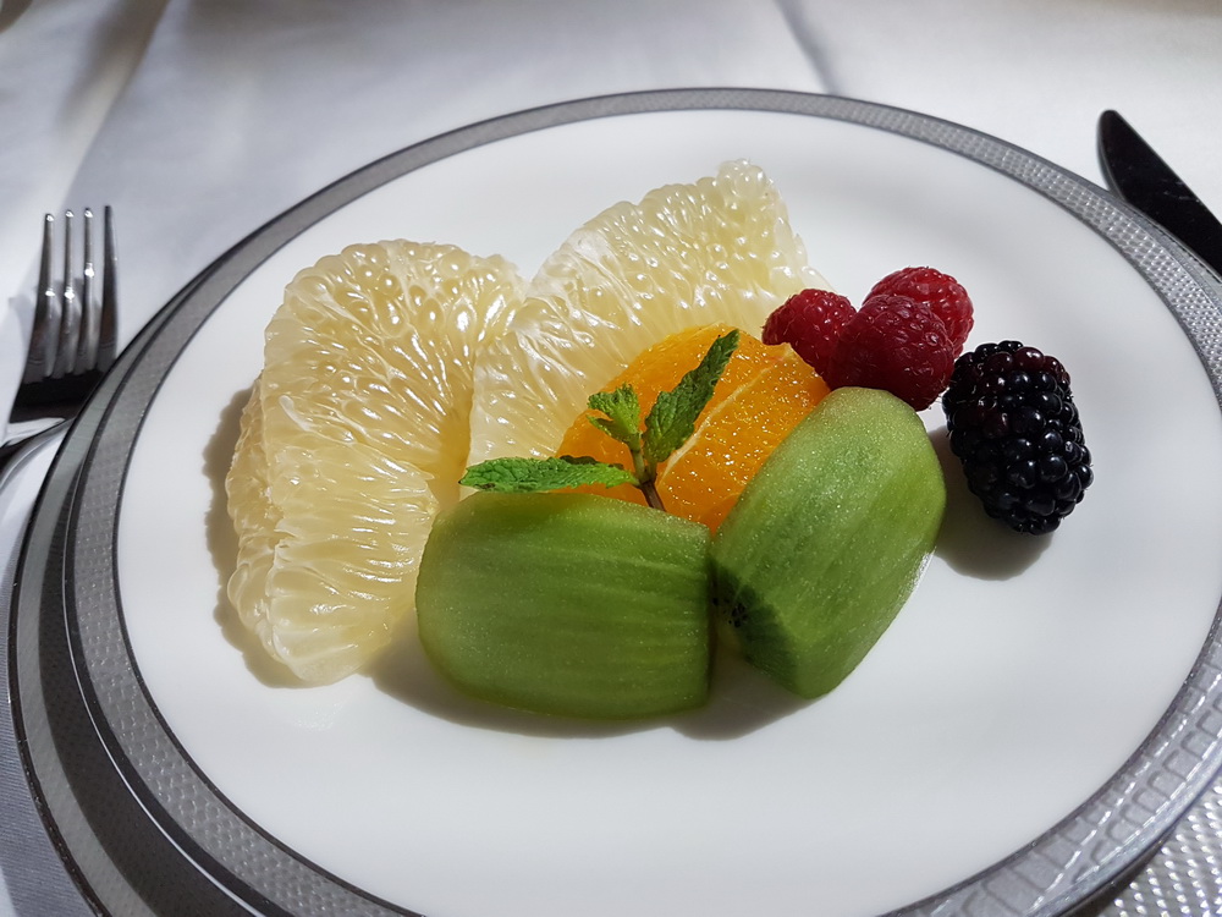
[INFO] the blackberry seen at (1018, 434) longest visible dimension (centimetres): 3
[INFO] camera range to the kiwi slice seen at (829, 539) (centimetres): 21
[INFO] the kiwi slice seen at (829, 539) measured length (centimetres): 5
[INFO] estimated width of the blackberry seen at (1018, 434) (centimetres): 2
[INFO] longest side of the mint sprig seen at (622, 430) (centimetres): 5
